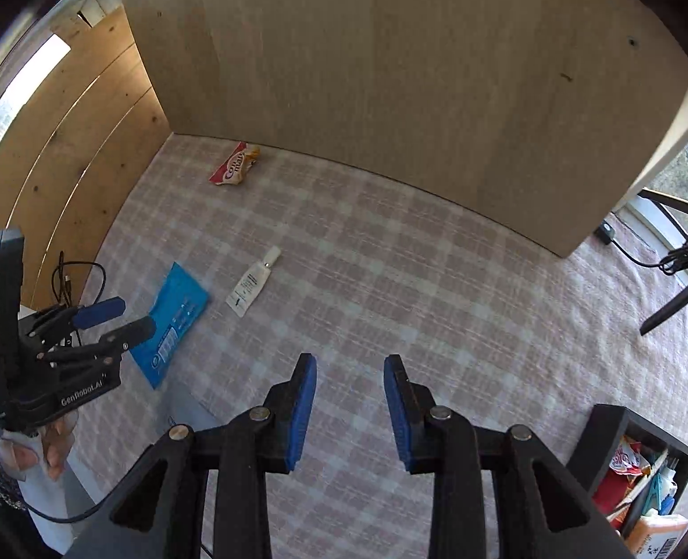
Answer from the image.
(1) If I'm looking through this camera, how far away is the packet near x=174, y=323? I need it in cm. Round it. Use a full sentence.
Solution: The packet near x=174, y=323 lies at roughly 23 centimeters from the camera.
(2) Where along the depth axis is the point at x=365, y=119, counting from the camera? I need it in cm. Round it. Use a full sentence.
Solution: From the lens, the point at x=365, y=119 is about 20 centimeters away.
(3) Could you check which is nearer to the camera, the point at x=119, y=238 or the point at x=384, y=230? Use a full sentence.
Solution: Comparing the point at x=119, y=238 with the point at x=384, y=230, the nearer to the camera is the point at x=384, y=230.
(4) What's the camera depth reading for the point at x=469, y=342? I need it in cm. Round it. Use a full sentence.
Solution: From the viewpoint of this photo, the point at x=469, y=342 is 20 centimeters away.
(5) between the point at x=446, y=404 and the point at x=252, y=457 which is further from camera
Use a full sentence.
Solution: Of the point at x=446, y=404 and the point at x=252, y=457, the more distant from the viewpoint is the point at x=446, y=404.
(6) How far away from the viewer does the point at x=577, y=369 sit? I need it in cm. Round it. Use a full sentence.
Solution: The image puts the point at x=577, y=369 at a depth of 17 centimeters.
